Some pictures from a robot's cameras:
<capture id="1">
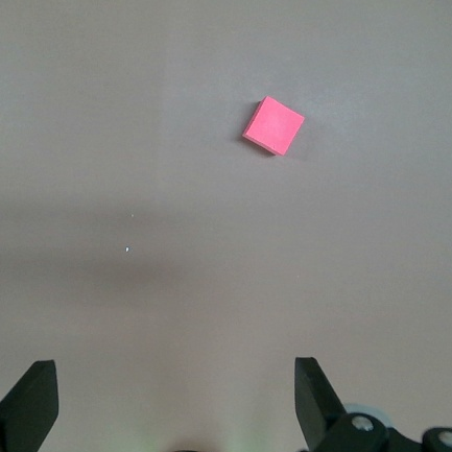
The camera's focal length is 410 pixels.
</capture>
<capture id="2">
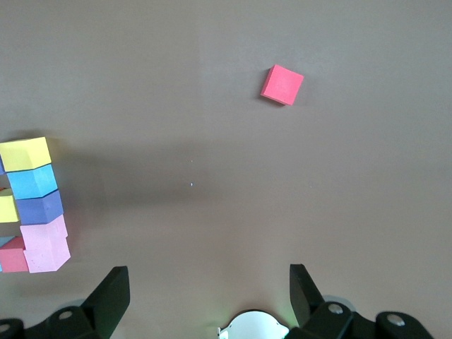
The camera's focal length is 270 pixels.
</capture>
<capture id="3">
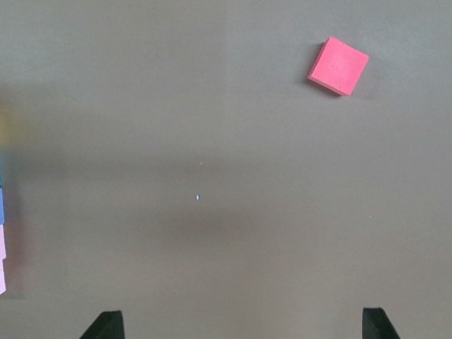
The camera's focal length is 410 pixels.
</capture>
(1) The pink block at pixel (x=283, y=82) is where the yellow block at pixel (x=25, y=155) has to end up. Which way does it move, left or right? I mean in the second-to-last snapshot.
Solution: Right.
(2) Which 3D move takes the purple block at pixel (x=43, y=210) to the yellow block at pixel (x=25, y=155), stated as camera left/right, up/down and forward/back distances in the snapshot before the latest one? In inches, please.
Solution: Left by 0.7 inches, then up by 4.7 inches, then back by 1.1 inches.
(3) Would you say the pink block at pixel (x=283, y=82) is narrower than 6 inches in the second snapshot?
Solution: Yes.
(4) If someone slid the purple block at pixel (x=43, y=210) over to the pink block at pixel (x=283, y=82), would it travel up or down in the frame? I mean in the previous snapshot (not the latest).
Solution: Up.
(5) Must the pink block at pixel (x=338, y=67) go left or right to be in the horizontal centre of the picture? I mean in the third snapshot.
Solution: Left.
